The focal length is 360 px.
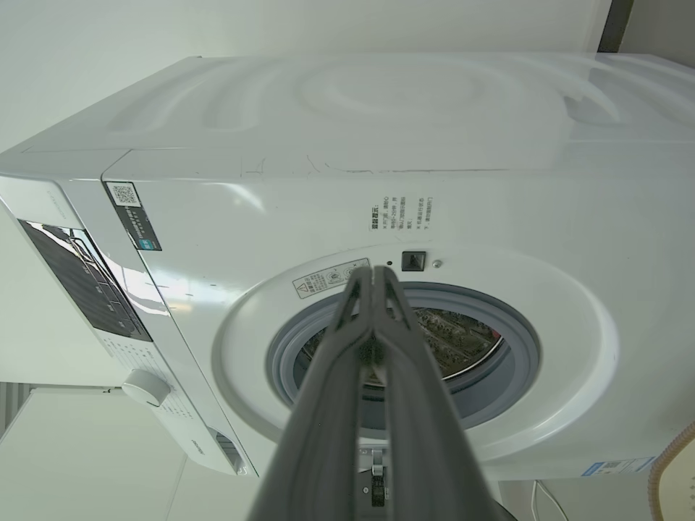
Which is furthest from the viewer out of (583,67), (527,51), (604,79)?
(527,51)

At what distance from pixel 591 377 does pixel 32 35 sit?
1132mm

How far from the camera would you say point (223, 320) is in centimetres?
37.4

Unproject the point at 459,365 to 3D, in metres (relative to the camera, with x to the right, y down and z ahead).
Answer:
(0.194, 0.182, 0.610)

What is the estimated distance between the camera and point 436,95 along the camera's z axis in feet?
1.350

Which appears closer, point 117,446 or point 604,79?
point 604,79

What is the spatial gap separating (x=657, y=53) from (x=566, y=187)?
2.028 ft

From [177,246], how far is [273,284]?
0.092 meters

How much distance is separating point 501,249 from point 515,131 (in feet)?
0.359

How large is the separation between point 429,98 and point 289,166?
22.2 centimetres

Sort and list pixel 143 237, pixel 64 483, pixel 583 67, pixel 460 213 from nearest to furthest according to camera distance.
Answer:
pixel 460 213 → pixel 143 237 → pixel 583 67 → pixel 64 483

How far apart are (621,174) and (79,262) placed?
467mm

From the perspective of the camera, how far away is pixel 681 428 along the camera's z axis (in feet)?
1.621

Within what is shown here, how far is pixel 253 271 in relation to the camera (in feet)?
1.065

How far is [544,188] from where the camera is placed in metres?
0.257

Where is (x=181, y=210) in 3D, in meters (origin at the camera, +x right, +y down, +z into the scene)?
(-0.131, -0.039, 0.288)

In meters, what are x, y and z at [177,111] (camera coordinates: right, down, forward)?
(-0.182, -0.159, 0.387)

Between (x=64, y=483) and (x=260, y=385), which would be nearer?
(x=260, y=385)

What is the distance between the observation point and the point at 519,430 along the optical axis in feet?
1.762

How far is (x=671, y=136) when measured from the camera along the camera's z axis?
293 mm

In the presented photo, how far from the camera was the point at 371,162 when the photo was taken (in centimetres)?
27.2

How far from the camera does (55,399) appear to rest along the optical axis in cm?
141.8

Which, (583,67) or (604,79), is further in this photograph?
(583,67)
